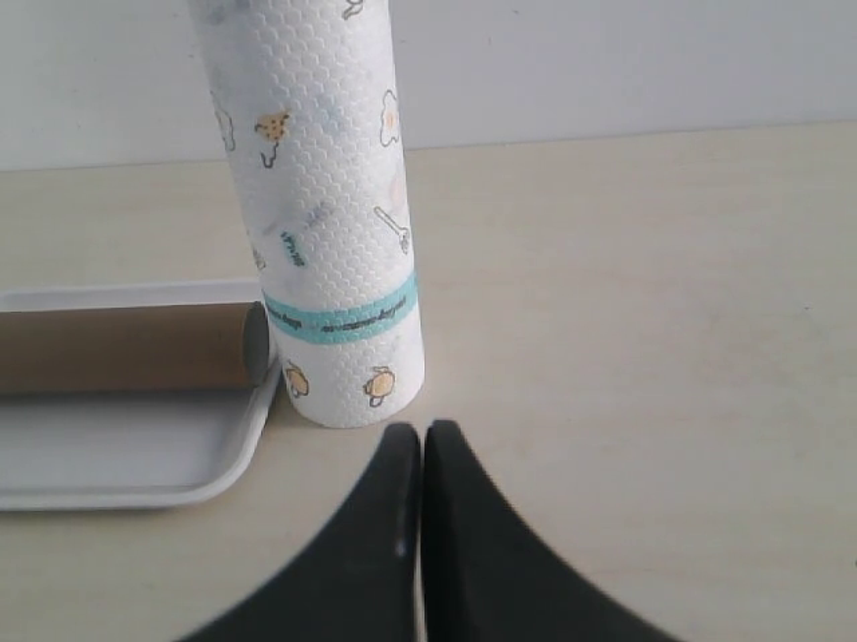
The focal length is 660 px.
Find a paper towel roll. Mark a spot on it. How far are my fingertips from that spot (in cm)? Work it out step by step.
Where the fingertips would meet: at (423, 469), depth ≈ 12.0 cm
Paper towel roll: at (301, 72), depth ≈ 25.8 cm
Ahead = object depth - fingertip depth = 25.8 - 12.0 = 13.8 cm
Right of the fingertips ≈ -4.8 cm
Down from the fingertips ≈ -11.8 cm
Straight-line distance = √(ahead² + right² + down²) = √(13.8² + (-4.8)² + (-11.8)²) = 18.8 cm
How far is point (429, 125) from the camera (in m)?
0.664
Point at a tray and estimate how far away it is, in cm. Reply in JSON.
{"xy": [138, 448], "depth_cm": 36.6}
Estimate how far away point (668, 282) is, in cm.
44.4
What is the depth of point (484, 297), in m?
0.453
